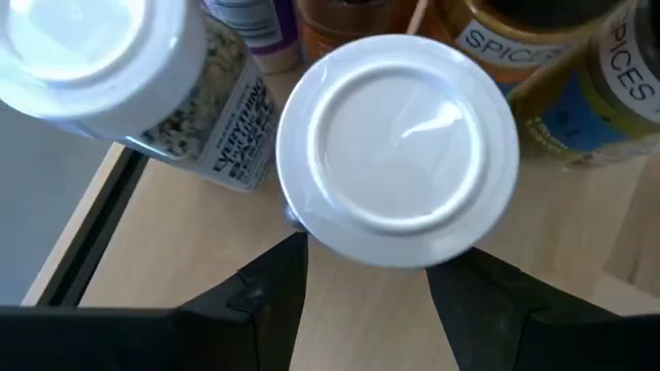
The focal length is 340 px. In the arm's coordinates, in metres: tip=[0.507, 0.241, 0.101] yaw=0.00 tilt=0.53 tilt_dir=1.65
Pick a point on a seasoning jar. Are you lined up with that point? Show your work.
Seasoning jar: at (154, 82)
Spot straight below the gripper: (363, 246)
Offset right in the picture ≈ -0.042 m
Offset up in the picture ≈ 0.031 m
Picture right, in the arm's axes = (cos(yaw), sin(yaw)) = (cos(0.00), sin(0.00)) = (1.000, 0.000)
Picture up, in the arm's axes = (-sin(yaw), cos(yaw)) = (0.000, 1.000)
Move = offset right × picture right + offset up × picture up = -0.042 × (1.000, 0.000) + 0.031 × (0.000, 1.000) = (-0.042, 0.031) m
Goal = tip + move = (0.507, 0.241) + (-0.042, 0.031) = (0.465, 0.272) m
Distance to move = √((-0.042)² + 0.031²) = 0.052 m
Lined up (within 0.02 m)? 0.052 ≥ 0.02, so no
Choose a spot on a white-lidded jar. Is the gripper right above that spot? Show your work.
White-lidded jar: at (396, 155)
Spot straight below the gripper: (363, 246)
Offset right in the picture ≈ 0.004 m
Offset up in the picture ≈ 0.015 m
Picture right, in the arm's axes = (cos(yaw), sin(yaw)) = (cos(0.00), sin(0.00)) = (1.000, 0.000)
Picture up, in the arm's axes = (-sin(yaw), cos(yaw)) = (0.000, 1.000)
Move = offset right × picture right + offset up × picture up = 0.004 × (1.000, 0.000) + 0.015 × (0.000, 1.000) = (0.004, 0.015) m
Goal = tip + move = (0.507, 0.241) + (0.004, 0.015) = (0.511, 0.256) m
Distance to move = √(0.004² + 0.015²) = 0.016 m
Lined up (within 0.02 m)? 0.016 < 0.02, so yes
